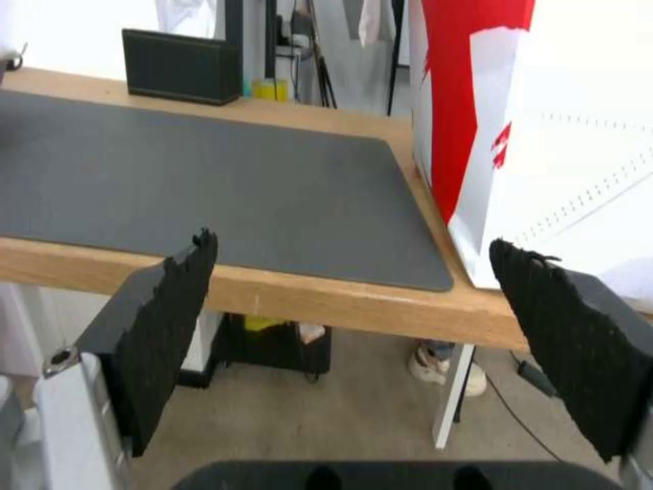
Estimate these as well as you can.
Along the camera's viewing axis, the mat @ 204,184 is 34.6 cm out.
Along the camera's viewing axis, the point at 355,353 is 139.1 cm out.
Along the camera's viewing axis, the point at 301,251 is 25.5 cm out.
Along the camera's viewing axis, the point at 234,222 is 28.3 cm out.
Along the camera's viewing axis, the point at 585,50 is 18.4 cm out.
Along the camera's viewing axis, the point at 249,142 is 48.1 cm out.
